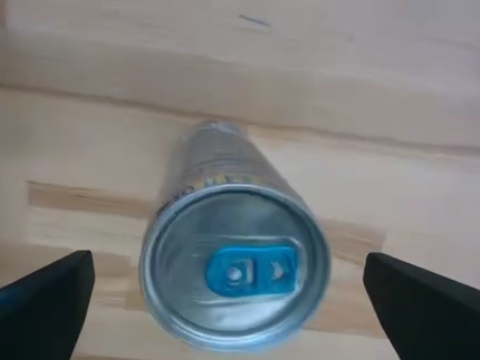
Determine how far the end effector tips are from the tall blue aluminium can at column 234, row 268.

Roughly 9 mm

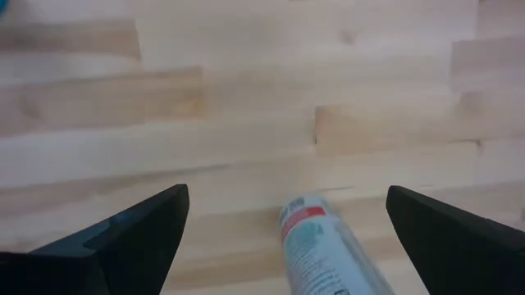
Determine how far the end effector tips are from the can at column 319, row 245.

Roughly 91 mm

